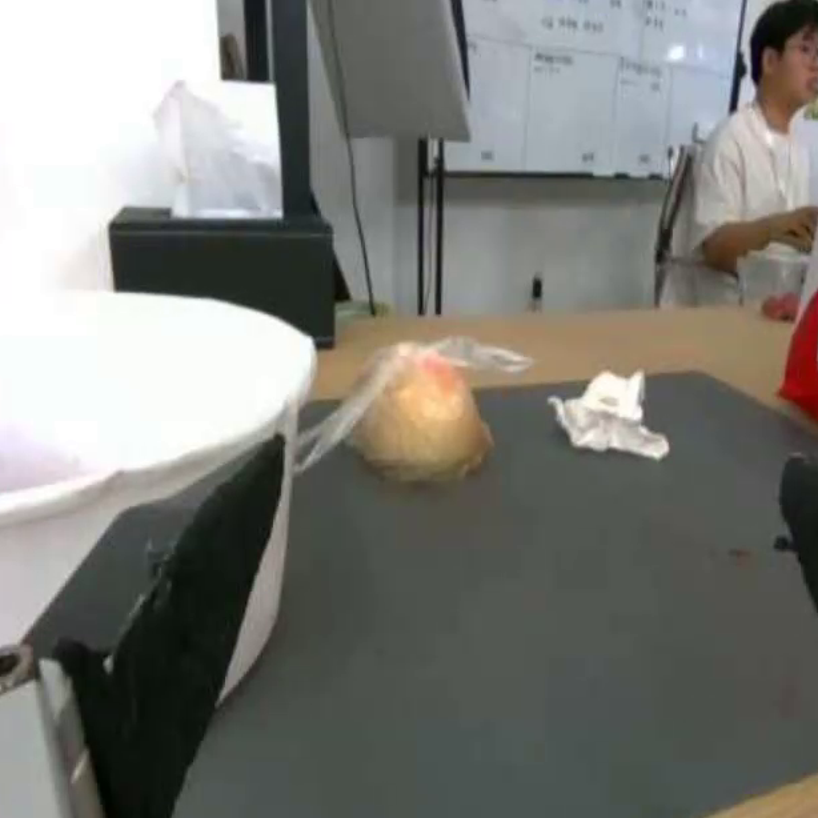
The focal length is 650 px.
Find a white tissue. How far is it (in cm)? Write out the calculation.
Location: (602, 418)
Edges: (570, 438), (642, 412)
Span in pixels = sqrt((642 - 570)^2 + (438 - 412)^2) = 77 px
Real span: about 5.4 cm
Distance = focal length * real span / span in pixels = 650 * 5.4 / 77 = 45.6 cm
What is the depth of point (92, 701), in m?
0.074
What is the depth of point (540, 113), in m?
3.061
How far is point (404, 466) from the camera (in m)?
0.414
